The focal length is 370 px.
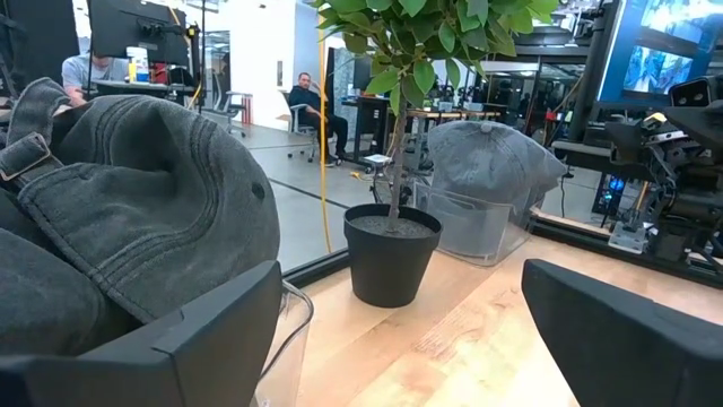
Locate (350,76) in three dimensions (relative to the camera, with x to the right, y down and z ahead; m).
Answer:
(-0.172, -1.653, 4.619)

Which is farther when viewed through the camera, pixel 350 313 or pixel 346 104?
pixel 346 104

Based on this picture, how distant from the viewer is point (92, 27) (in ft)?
6.850

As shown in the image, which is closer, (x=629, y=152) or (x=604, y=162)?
(x=629, y=152)

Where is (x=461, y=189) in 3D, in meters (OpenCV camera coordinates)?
(0.152, -0.028, 0.572)

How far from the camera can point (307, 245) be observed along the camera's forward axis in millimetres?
2534

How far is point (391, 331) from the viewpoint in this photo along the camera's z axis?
0.405 m

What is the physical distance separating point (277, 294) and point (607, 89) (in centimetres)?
122.7

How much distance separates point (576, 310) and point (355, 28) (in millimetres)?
311

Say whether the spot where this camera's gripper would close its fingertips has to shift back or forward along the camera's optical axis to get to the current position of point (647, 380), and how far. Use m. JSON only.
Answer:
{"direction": "back", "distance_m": 0.045}

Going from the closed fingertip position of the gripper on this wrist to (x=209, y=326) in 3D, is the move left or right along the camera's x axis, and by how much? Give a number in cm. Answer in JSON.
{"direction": "left", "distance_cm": 3.9}

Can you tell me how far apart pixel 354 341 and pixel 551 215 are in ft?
2.113

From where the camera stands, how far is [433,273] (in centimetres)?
54.2

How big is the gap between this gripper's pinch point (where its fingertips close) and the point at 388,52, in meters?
0.271

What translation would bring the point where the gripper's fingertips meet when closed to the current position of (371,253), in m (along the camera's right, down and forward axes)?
(-0.003, 0.033, 0.301)

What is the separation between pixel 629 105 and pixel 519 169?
0.852 m

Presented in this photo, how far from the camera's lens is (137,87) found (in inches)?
88.49

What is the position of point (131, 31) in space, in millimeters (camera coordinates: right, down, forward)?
(-1434, -1084, 2228)

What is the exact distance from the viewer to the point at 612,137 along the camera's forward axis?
0.533 m

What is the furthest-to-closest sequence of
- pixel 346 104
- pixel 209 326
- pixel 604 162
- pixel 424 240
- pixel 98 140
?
pixel 346 104 > pixel 604 162 > pixel 424 240 > pixel 98 140 > pixel 209 326

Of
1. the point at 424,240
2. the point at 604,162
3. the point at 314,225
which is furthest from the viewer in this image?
the point at 314,225

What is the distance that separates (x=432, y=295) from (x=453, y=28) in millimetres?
320

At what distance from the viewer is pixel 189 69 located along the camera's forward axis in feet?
8.245

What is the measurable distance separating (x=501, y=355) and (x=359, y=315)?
6.25 inches

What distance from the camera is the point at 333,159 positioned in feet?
15.728

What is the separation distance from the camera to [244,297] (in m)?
0.082

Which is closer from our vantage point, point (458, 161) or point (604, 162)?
point (458, 161)
